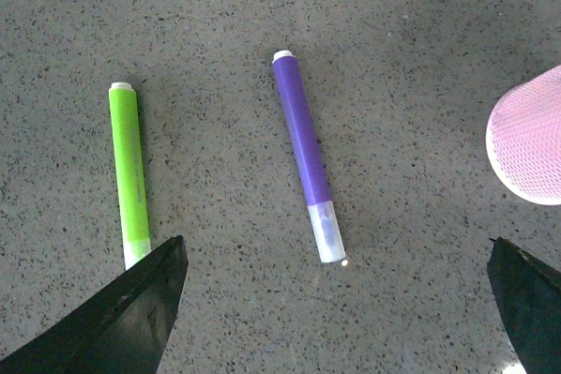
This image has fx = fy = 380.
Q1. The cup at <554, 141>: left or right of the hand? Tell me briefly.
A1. Hmm, right.

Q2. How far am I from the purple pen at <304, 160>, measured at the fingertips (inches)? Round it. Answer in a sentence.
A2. The fingertips are 5 inches from the purple pen at <304, 160>.

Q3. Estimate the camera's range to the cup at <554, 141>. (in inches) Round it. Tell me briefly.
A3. 7 inches or so.

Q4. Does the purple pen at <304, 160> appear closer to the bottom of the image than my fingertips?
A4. No.

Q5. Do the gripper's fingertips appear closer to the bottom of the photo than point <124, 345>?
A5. No.

